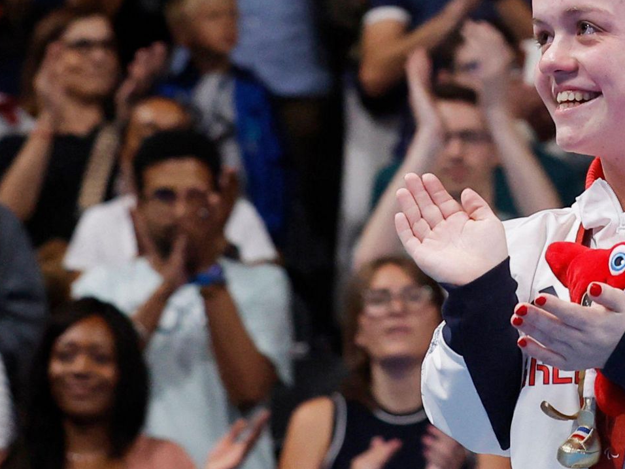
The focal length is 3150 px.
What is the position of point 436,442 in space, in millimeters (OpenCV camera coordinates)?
(376, 632, 9577)

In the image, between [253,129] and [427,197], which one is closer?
[427,197]

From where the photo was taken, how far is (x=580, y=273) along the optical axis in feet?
13.2

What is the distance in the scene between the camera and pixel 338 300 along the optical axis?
1231cm

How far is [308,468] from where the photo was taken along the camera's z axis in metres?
9.97

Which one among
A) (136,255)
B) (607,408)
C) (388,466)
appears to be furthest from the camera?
(136,255)

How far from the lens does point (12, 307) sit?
11.2 meters

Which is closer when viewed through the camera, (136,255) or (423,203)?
(423,203)

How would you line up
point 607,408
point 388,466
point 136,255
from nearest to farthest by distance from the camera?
1. point 607,408
2. point 388,466
3. point 136,255

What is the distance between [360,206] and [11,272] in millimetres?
1789

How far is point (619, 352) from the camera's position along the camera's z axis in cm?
379

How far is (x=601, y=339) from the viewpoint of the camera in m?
3.74

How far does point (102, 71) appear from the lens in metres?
12.8

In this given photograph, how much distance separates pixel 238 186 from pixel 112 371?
1695 mm

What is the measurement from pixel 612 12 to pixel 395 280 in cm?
618

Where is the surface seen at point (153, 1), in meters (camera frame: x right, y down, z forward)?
(-0.72, -1.06, 14.38)

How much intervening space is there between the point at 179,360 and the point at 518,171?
1513 millimetres

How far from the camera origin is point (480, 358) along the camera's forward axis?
14.0ft

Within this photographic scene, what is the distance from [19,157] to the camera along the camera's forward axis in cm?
1239

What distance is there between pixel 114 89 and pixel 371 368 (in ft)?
9.99

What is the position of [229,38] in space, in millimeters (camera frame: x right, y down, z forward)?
(-345, -814, 13137)

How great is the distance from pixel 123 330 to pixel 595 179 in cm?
587
